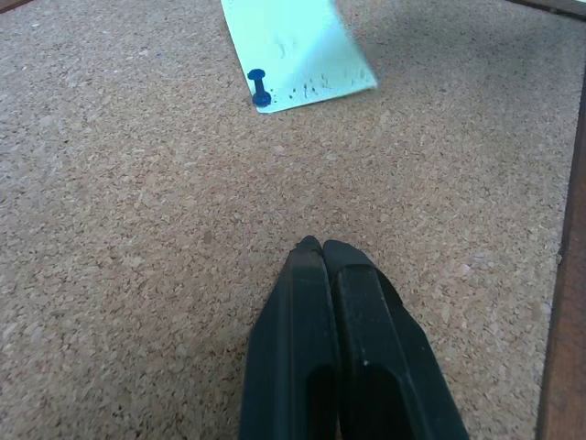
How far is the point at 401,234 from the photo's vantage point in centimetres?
11.3

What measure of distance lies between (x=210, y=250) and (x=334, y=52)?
11.6cm

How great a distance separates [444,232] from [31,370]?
0.12 m

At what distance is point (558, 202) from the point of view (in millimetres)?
123

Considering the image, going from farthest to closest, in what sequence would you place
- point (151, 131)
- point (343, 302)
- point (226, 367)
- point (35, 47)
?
point (35, 47) > point (151, 131) > point (226, 367) > point (343, 302)

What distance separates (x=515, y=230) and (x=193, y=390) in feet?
0.35

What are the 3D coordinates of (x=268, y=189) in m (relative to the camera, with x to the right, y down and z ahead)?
(-0.008, -0.011, 0.120)

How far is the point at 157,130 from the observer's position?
0.434ft

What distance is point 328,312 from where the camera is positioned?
64mm

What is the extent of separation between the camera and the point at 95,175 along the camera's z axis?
0.12m

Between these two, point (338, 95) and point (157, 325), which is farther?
point (338, 95)

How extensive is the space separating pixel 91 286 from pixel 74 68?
0.344 feet

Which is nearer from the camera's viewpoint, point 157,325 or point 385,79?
point 157,325

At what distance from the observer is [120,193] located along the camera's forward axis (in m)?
0.12

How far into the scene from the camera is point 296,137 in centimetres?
13.4

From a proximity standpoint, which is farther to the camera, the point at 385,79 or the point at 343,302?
the point at 385,79

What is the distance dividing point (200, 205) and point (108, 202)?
0.03 m

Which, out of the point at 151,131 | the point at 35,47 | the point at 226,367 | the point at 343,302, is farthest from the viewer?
the point at 35,47

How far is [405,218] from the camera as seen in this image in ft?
0.38

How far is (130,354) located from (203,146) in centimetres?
7.3

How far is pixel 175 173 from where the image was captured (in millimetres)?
121

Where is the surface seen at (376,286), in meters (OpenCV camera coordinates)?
(0.017, 0.013, 0.073)

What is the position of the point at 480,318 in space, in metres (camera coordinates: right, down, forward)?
(0.052, 0.027, 0.098)
